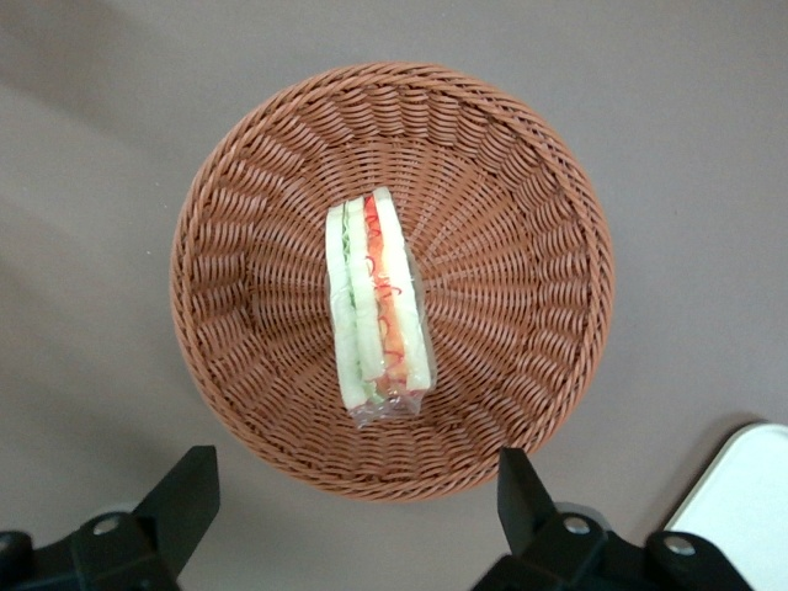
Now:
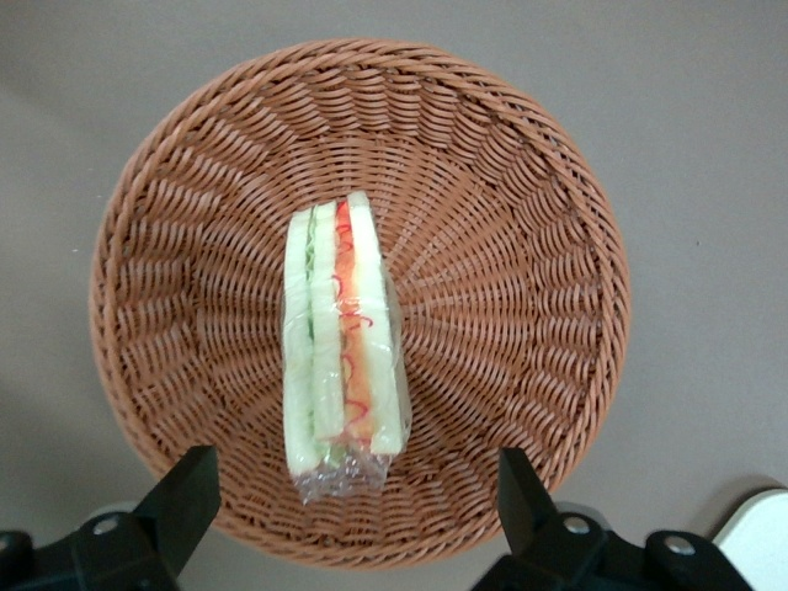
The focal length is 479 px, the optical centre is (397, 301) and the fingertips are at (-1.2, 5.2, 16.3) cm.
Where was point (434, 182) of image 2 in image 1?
[443, 175]
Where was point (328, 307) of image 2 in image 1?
[364, 281]
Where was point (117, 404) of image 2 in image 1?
[197, 373]
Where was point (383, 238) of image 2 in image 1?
[404, 224]
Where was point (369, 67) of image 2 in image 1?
[385, 85]
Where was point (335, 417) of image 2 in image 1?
[378, 362]
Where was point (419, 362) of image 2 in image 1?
[440, 328]
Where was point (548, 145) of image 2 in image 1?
[536, 139]
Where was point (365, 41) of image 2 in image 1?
[380, 64]
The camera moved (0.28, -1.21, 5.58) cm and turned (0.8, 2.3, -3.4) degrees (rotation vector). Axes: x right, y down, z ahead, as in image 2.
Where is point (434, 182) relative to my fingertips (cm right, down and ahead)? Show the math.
Match in image 1: (443, 175)
Lens distortion: small
With the camera's turn undone = (443, 175) rotated by (-0.8, -2.3, 3.4) degrees = (431, 185)
Disparity in x = 431 − 434 = -3 px, too small to triangulate
Estimated depth ≈ 28.9 cm
Right of the camera = (x − centre x) × depth / focal length = (434 − 397) × 28.9 / 479 = 2.2 cm
Down from the camera = (y − centre y) × depth / focal length = (182 − 301) × 28.9 / 479 = -7.2 cm
Offset = (right, down, depth) − fingertips = (2.2, -7.2, 28.9) − (-1.2, 5.2, 16.3) = (3.4, -12.4, 12.6) cm
Between the fingers? no
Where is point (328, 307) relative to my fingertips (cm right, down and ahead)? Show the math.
Match in image 1: (364, 281)
Lens distortion: small
With the camera's turn undone = (364, 281) rotated by (-0.8, -2.3, 3.4) degrees = (346, 285)
Disparity in y = 285 − 307 = -22 px
Pixels from centre = 285 − 301 = -16 px
Depth = (focal length × move down − pixels from centre × move ahead) / disparity = (479 × (-1.21) − (-16) × 5.58) / (-22) = (-579.59 − (-89.28)) / (-22) = -490.31 / (-22) = 22.3 cm
Right of the camera = (x − centre x) × depth / focal length = (328 − 397) × 22.3 / 479 = -3.2 cm
Down from the camera = (y − centre y) × depth / focal length = (307 − 301) × 22.3 / 479 = 0.3 cm
Offset = (right, down, depth) − fingertips = (-3.2, 0.3, 22.3) − (-1.2, 5.2, 16.3) = (-2.0, -4.9, 6.0) cm
Between the fingers? no
